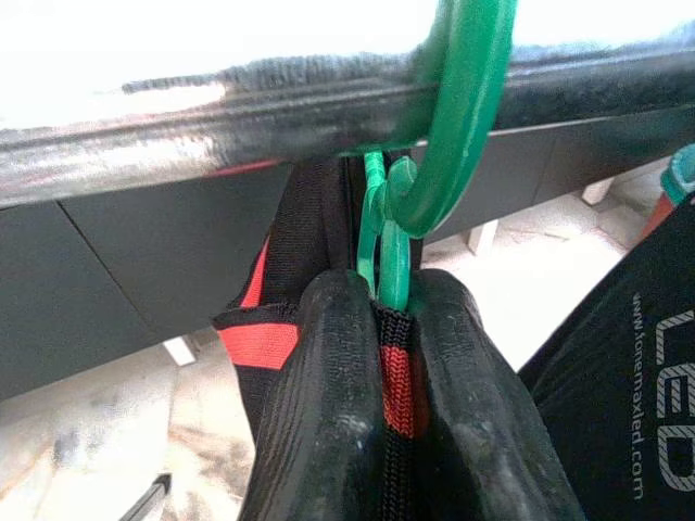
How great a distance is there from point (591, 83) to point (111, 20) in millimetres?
72

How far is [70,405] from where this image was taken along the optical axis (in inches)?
33.19

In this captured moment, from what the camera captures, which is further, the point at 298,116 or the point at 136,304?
the point at 136,304

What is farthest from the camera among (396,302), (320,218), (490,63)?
(320,218)

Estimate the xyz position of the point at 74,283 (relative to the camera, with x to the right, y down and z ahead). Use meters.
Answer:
(-0.323, 0.034, 0.515)

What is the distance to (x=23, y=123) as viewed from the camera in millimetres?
58

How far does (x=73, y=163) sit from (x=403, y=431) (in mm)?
62

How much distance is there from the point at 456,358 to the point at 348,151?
0.036 metres

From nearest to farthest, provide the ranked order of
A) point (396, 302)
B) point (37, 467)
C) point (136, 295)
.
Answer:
1. point (396, 302)
2. point (136, 295)
3. point (37, 467)

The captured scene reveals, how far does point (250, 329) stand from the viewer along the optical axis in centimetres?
13.7

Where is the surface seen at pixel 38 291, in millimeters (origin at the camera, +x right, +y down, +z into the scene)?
(-357, 42, 503)

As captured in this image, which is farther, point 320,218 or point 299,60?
point 320,218

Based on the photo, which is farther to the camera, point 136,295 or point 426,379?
point 136,295

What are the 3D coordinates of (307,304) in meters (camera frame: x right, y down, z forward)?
(-0.007, 0.009, 0.079)

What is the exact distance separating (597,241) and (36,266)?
1102 millimetres

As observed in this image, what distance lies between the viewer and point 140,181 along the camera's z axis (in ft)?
0.220

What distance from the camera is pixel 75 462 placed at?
30.41 inches

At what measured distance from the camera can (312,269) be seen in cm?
12.6

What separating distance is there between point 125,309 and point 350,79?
60.5 cm

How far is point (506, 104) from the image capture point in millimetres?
71

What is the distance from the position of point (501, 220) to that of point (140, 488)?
37.80 inches

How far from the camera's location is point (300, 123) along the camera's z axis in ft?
0.220

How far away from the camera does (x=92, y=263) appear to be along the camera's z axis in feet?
1.653
